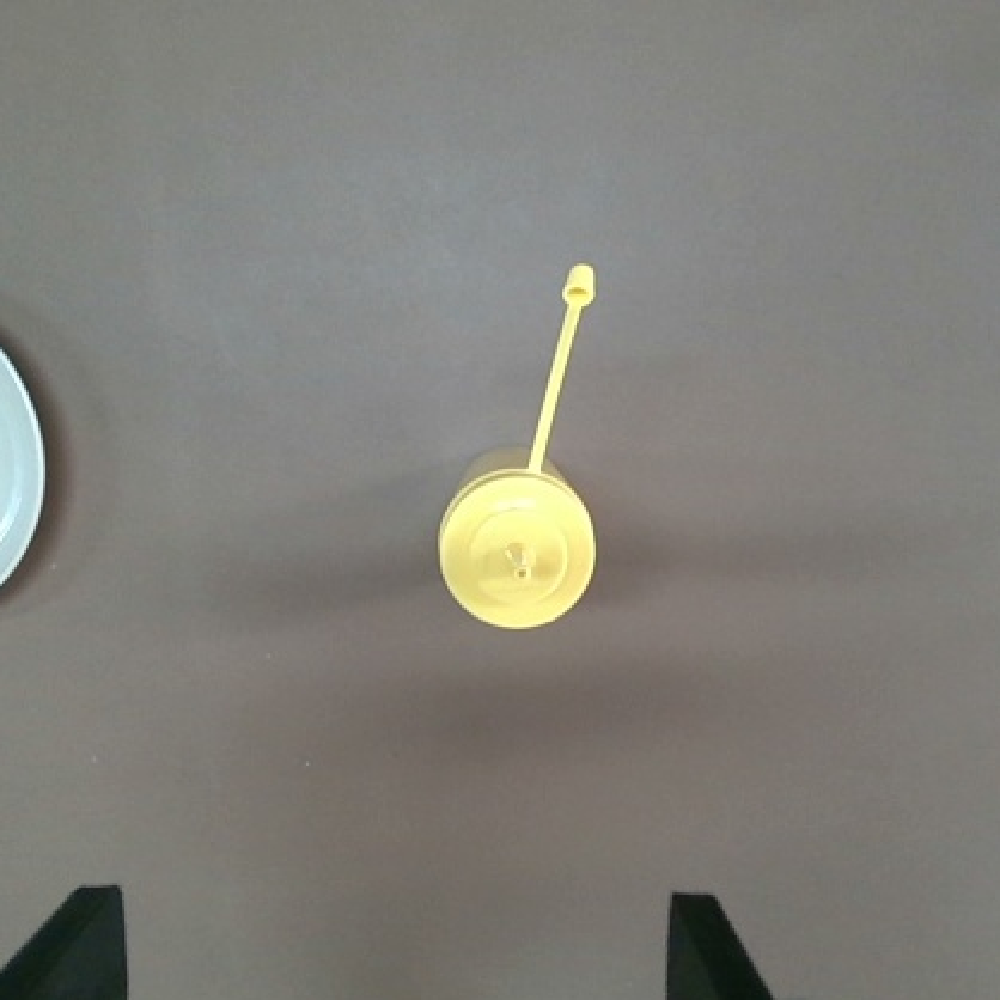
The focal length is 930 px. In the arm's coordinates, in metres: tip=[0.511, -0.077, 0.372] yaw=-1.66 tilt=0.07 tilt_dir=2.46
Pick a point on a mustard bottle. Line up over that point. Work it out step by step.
Mustard bottle: at (520, 546)
Spot straight below the gripper: (467, 566)
Offset right in the picture ≈ 0.026 m
Offset up in the picture ≈ 0.036 m
Picture right, in the arm's axes = (cos(yaw), sin(yaw)) = (cos(-1.66), sin(-1.66)) = (-0.089, -0.996)
Picture up, in the arm's axes = (-sin(yaw), cos(yaw)) = (0.996, -0.089)
Move = offset right · picture right + offset up · picture up = 0.026 · (-0.089, -0.996) + 0.036 · (0.996, -0.089) = (0.034, -0.029) m
Goal = tip + move = (0.511, -0.077) + (0.034, -0.029) = (0.545, -0.106) m
Distance to move = √(0.034² + (-0.029)²) = 0.045 m
Lined up already (within 0.02 m)? 0.045 ≥ 0.02, so no
